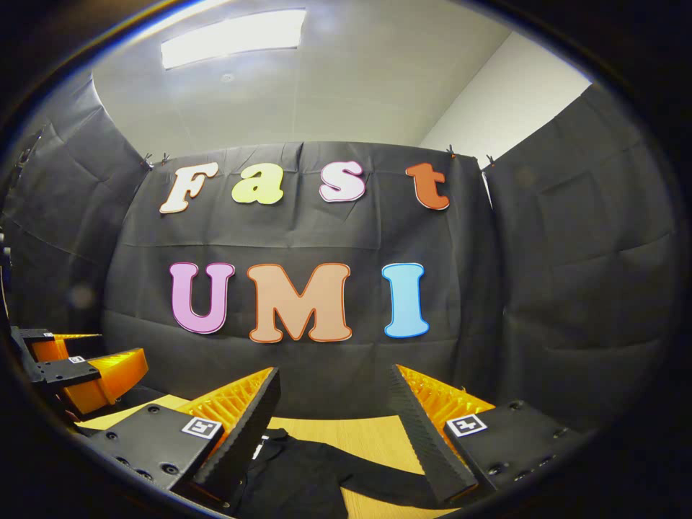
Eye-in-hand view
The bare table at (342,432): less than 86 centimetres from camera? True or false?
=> True.
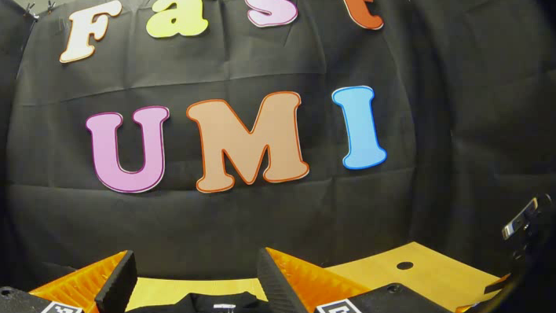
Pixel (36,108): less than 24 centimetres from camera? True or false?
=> False.
